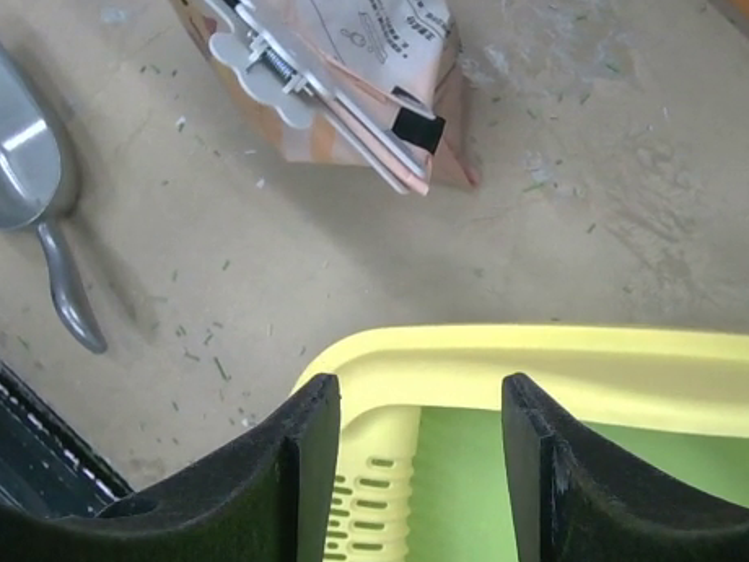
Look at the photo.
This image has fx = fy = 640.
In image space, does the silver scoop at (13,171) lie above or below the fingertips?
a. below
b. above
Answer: b.
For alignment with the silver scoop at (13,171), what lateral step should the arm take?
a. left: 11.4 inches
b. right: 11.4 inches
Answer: a.
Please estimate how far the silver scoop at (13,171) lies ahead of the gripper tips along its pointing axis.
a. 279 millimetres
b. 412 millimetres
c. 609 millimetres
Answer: a.
